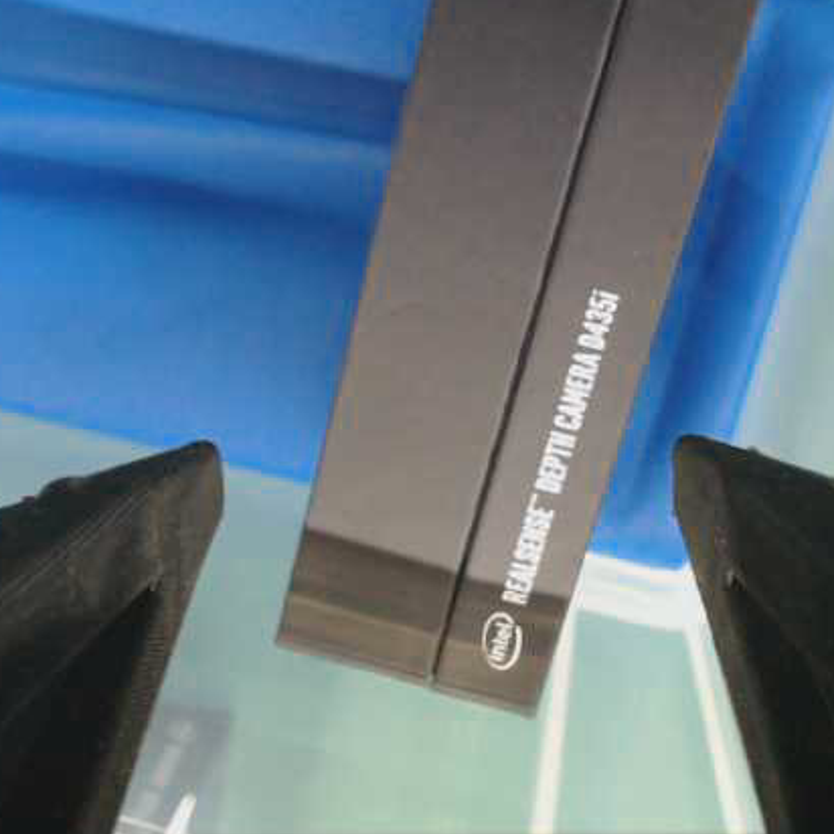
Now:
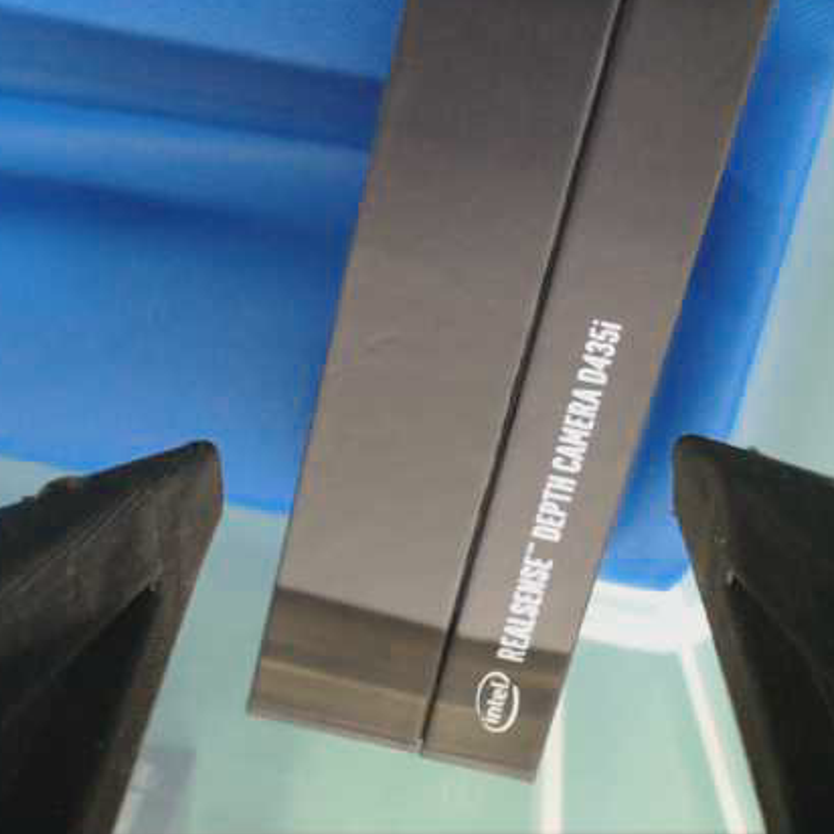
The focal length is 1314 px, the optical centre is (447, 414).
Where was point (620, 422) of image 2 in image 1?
[617, 385]
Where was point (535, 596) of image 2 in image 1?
[537, 543]
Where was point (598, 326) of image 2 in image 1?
[597, 296]
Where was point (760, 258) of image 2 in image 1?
[765, 254]
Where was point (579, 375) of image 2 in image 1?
[580, 340]
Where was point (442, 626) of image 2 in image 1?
[452, 569]
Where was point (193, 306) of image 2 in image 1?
[240, 288]
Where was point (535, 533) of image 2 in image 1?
[538, 485]
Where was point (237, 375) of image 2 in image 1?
[279, 353]
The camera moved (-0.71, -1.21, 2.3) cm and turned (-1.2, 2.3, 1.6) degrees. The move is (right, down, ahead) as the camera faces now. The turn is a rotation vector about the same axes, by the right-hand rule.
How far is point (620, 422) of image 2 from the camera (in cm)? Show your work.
Same point in image 1: (617, 385)
Lens distortion: small
Corrected for the turn = (617, 385) rotated by (1.2, -2.3, -1.6) degrees = (562, 354)
Shift in y = 354 - 422 = -68 px
Pixels from centre = 354 - 414 = -60 px
Depth = (focal length * move down - pixels from centre * move ahead) / shift = (1314 * (-1.21) - (-60) * 2.3) / (-68) = (-1589.94 - (-138)) / (-68) = -1451.94 / (-68) = 21.4 cm
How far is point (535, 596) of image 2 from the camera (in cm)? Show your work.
Same point in image 1: (537, 543)
Lens distortion: small
Corrected for the turn = (537, 543) rotated by (1.2, -2.3, -1.6) degrees = (487, 513)
Shift in y = 513 - 596 = -83 px
Pixels from centre = 513 - 414 = 99 px
Depth = (focal length * move down - pixels from centre * move ahead) / shift = (1314 * (-1.21) - 99 * 2.3) / (-83) = (-1589.94 - 227.7) / (-83) = -1817.64 / (-83) = 21.9 cm
